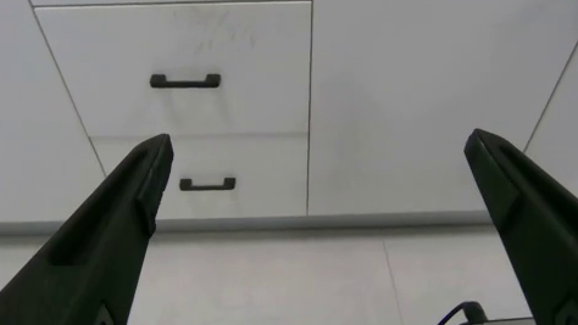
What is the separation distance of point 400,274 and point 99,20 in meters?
0.714

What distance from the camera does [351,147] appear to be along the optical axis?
70.2cm

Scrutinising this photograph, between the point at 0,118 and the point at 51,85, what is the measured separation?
0.116m

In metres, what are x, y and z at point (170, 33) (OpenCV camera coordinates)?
(-0.168, -0.182, 0.562)

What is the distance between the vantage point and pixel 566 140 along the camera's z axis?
2.310 feet

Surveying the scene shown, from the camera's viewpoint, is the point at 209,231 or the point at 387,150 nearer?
the point at 387,150

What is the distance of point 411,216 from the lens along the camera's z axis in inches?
34.50

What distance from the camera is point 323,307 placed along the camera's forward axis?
777 mm

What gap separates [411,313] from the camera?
766 mm

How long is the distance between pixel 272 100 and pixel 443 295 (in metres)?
0.523

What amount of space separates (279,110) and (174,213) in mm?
318

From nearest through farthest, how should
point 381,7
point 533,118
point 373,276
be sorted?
1. point 381,7
2. point 533,118
3. point 373,276

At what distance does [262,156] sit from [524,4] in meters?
0.459

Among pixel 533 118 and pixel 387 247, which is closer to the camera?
pixel 533 118

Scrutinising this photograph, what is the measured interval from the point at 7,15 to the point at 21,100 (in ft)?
0.443

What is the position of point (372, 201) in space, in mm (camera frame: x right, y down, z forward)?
(166, 79, 795)

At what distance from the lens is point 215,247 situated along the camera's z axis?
2.877 ft

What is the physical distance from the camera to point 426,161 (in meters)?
0.729

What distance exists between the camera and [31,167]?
70.3 centimetres

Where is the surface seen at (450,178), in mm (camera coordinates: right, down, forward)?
(309, 31, 758)

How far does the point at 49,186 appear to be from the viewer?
73.5 cm

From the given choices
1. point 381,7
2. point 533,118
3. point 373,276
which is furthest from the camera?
point 373,276

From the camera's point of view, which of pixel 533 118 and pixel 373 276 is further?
pixel 373 276
